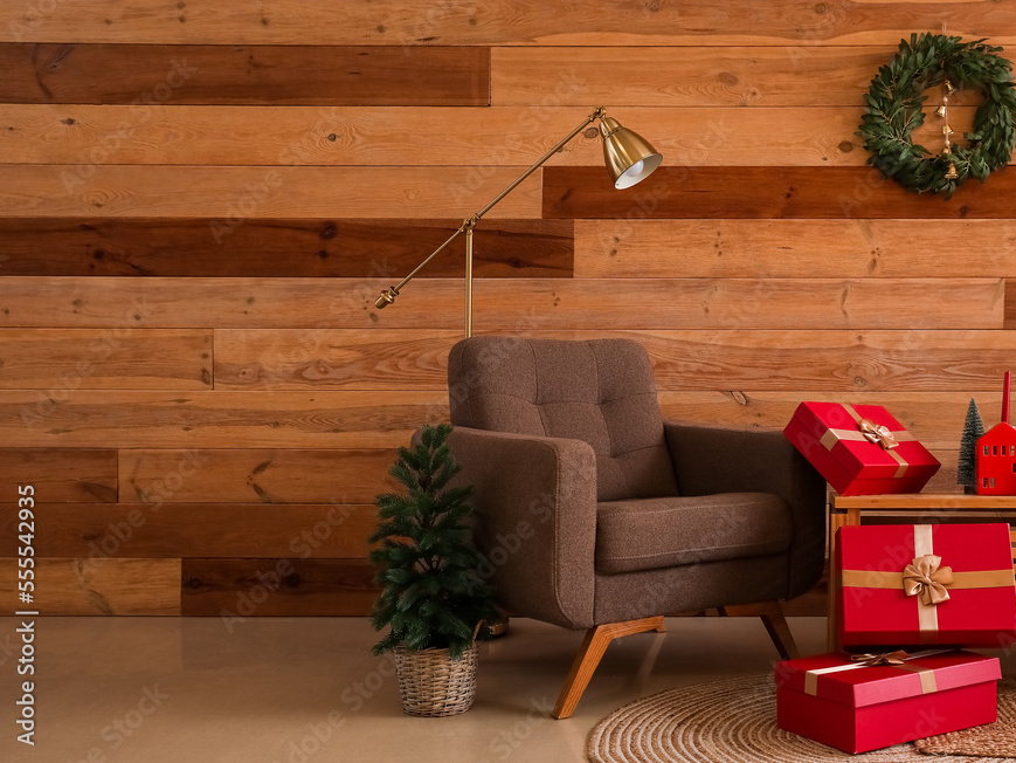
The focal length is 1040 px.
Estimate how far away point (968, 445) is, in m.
2.559
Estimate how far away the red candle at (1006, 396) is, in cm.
255.1
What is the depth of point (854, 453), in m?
2.521
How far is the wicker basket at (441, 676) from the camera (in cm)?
231.1
